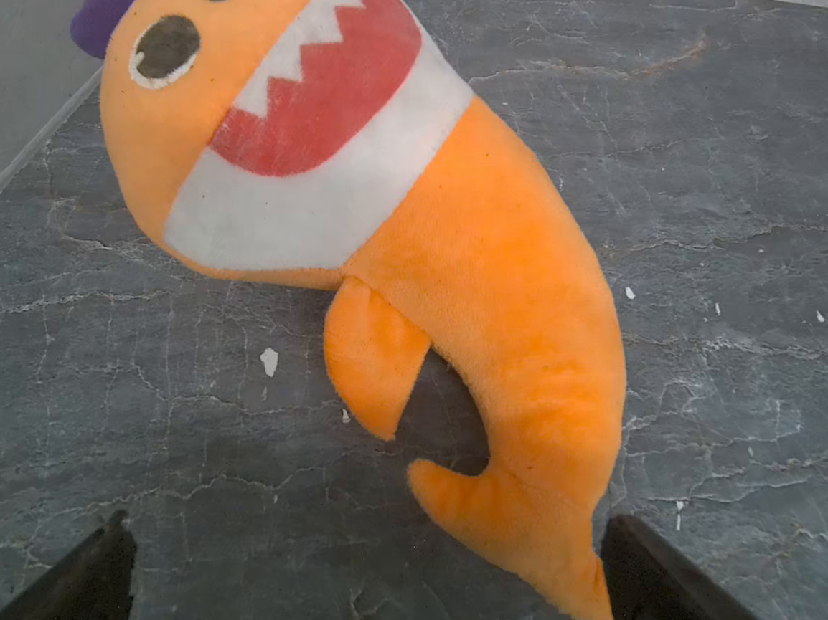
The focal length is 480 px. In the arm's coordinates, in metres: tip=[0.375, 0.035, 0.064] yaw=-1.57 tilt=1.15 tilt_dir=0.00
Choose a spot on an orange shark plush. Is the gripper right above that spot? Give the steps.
Orange shark plush: at (314, 160)
Spot straight below the gripper: (366, 593)
Error right in the picture ≈ -0.015 m
Error up in the picture ≈ 0.091 m
Picture right, in the arm's axes = (cos(yaw), sin(yaw)) = (cos(-1.57), sin(-1.57)) = (0.001, -1.000)
Picture up, in the arm's axes = (-sin(yaw), cos(yaw)) = (1.000, 0.001)
Move = error right × picture right + error up × picture up = -0.015 × (0.001, -1.000) + 0.091 × (1.000, 0.001) = (0.091, 0.015) m
Target = tip + move = (0.375, 0.035) + (0.091, 0.015) = (0.466, 0.050) m
Distance to move = √(0.091² + 0.015²) = 0.092 m
Lined up (within 0.02 m)? 0.092 ≥ 0.02, so no
